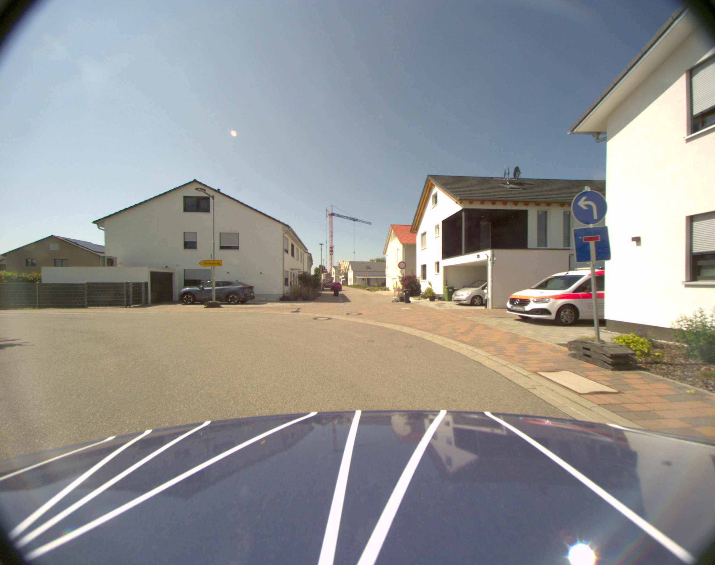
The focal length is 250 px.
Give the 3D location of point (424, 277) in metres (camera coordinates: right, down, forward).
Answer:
(5.94, -0.72, 22.94)

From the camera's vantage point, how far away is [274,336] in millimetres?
7822

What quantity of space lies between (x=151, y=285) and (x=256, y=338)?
14.2 meters

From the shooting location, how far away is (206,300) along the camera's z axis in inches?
624

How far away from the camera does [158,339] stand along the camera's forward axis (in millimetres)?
7546

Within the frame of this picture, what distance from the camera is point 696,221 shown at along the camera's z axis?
16.4 ft

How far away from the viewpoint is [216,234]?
19265 millimetres

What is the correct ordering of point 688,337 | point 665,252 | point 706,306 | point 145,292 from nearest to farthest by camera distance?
point 688,337, point 706,306, point 665,252, point 145,292

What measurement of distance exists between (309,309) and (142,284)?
10.9 m

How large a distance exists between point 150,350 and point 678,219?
1244 centimetres

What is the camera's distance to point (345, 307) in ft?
49.0

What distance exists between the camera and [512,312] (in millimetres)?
8399

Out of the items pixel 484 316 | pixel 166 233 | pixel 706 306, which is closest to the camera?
pixel 706 306

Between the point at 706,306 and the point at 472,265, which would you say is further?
the point at 472,265

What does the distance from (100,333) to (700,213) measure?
16.2 meters

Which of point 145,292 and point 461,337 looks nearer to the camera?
point 461,337

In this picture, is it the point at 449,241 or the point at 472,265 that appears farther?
the point at 449,241

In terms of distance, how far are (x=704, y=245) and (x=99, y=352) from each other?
13588 millimetres

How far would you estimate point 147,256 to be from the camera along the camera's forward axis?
18821 millimetres

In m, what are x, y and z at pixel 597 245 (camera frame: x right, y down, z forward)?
(4.03, -0.66, 4.25)

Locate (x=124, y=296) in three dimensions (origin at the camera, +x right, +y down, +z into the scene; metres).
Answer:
(-13.42, 0.61, 14.39)

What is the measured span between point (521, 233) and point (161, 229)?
2558cm

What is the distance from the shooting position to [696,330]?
196 inches
